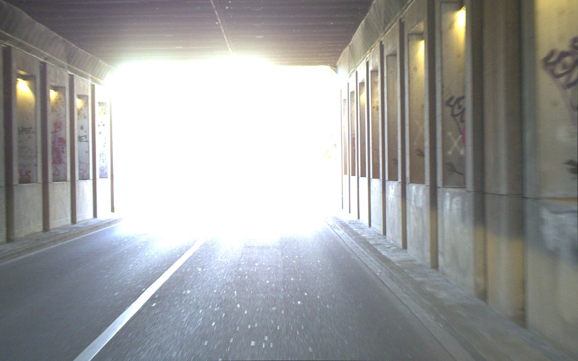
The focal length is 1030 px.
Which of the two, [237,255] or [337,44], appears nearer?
[237,255]

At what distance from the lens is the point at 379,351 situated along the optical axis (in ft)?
27.7

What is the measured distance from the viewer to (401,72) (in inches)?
755

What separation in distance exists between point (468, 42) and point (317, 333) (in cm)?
513

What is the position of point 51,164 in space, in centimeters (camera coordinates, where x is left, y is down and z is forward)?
(524, -27, 2300)

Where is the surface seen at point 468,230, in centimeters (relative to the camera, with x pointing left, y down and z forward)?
(-205, 60, 1163)

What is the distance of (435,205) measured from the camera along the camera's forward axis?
14208mm

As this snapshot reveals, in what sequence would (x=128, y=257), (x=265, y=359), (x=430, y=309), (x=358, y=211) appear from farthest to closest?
(x=358, y=211)
(x=128, y=257)
(x=430, y=309)
(x=265, y=359)

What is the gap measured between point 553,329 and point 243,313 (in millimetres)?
3661

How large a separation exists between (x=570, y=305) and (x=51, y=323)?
4.96 m

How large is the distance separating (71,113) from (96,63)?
303 centimetres

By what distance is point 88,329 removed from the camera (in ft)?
31.2

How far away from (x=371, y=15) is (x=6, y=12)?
7.36 meters

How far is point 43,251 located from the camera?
18.9 meters

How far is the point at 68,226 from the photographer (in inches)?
961

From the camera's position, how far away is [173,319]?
10238mm

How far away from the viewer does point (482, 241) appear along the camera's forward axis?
10.9 metres

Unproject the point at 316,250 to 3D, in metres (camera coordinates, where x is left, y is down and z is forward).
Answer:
(-0.54, 1.34, 18.77)

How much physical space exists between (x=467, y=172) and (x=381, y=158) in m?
9.29

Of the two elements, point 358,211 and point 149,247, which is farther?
point 358,211

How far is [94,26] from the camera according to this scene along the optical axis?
22.0 meters

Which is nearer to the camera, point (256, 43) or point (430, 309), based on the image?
point (430, 309)

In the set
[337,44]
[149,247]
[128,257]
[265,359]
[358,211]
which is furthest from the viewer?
[358,211]
